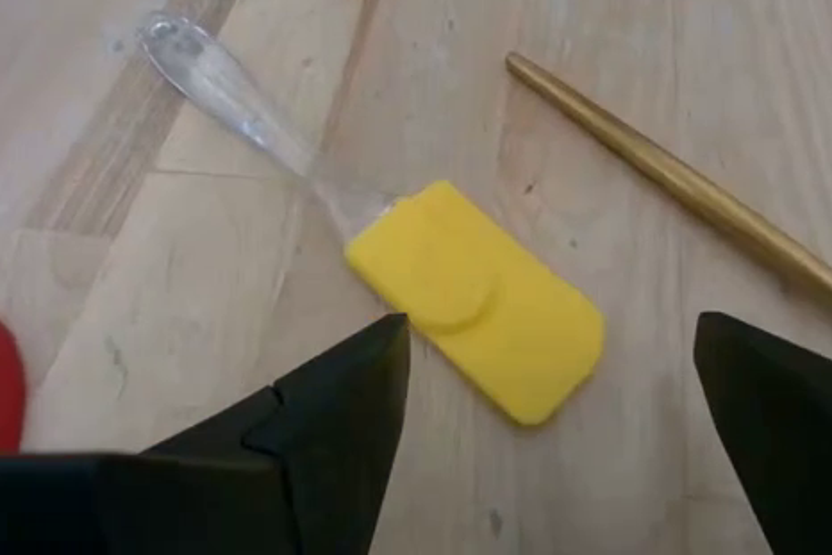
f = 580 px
Input: How far forward until the jaws are level with the yellow spatula at x=479, y=323?
Output: Around 14 millimeters.
Input: is it lined up with the yellow spatula at x=479, y=323 within 40 millimeters or not
(yes/no)
Output: Yes.
